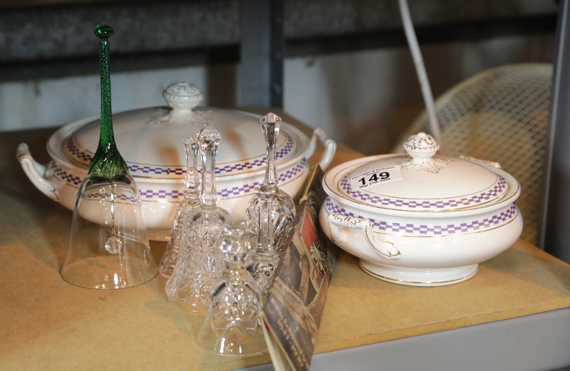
line length the tureen lid near [178, 125] to the clear glass bell near [108, 209]	12 cm
longest extent of the white ceramic tureen near [168, 155]	30 cm
the small crystal bell near [200, 237] real-world length	15 cm
